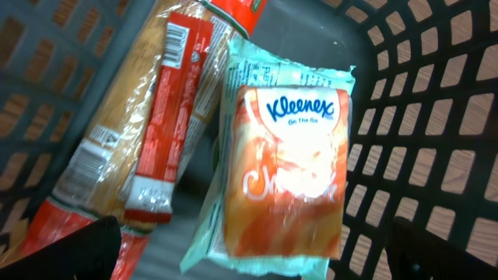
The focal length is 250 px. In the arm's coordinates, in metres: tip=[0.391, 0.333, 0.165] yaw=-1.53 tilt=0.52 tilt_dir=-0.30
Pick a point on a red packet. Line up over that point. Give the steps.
Red packet: at (189, 32)
Where the gripper would land: (244, 225)
Error right in the picture ~ -0.028 m
Error up in the picture ~ 0.119 m
Picture right, in the arm's axes = (cos(yaw), sin(yaw)) = (cos(-1.53), sin(-1.53)) = (0.041, -0.999)
Picture up, in the arm's axes = (-sin(yaw), cos(yaw)) = (0.999, 0.041)
Move = error right * picture right + error up * picture up = -0.028 * (0.041, -0.999) + 0.119 * (0.999, 0.041) = (0.118, 0.033) m
New position = tip + move = (0.391, 0.333) + (0.118, 0.033) = (0.509, 0.366) m
Length of the move = sqrt(0.118**2 + 0.033**2) = 0.123 m
Lined up before the move (within 0.02 m)? 0.123 >= 0.02, so no
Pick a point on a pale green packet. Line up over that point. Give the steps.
Pale green packet: at (257, 68)
Where the gripper would land: (244, 225)
Error right in the picture ~ 0.010 m
Error up in the picture ~ 0.073 m
Picture right, in the arm's axes = (cos(yaw), sin(yaw)) = (cos(-1.53), sin(-1.53)) = (0.041, -0.999)
Picture up, in the arm's axes = (-sin(yaw), cos(yaw)) = (0.999, 0.041)
Move = error right * picture right + error up * picture up = 0.010 * (0.041, -0.999) + 0.073 * (0.999, 0.041) = (0.073, -0.007) m
New position = tip + move = (0.391, 0.333) + (0.073, -0.007) = (0.464, 0.326) m
Length of the move = sqrt(0.073**2 + (-0.007)**2) = 0.073 m
Lined up before the move (within 0.02 m)? 0.073 >= 0.02, so no
